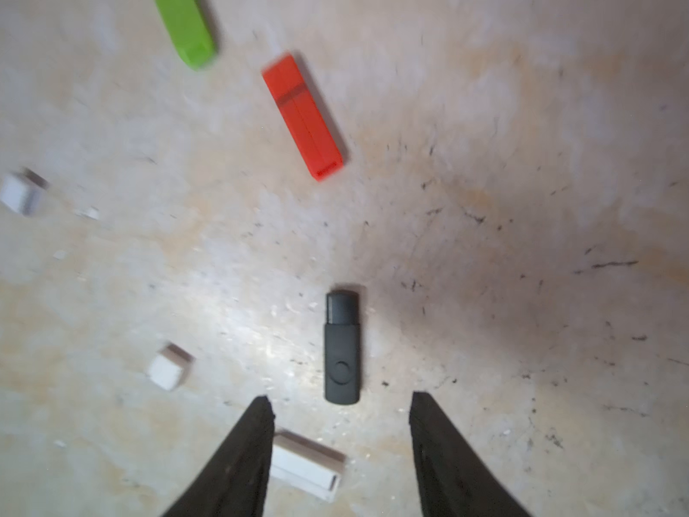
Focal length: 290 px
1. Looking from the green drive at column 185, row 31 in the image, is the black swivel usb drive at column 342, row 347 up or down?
down
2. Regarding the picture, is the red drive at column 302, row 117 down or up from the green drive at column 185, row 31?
down
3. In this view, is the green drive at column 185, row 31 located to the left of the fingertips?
yep
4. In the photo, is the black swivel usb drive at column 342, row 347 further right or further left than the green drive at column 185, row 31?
right
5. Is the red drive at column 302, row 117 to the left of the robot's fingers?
yep
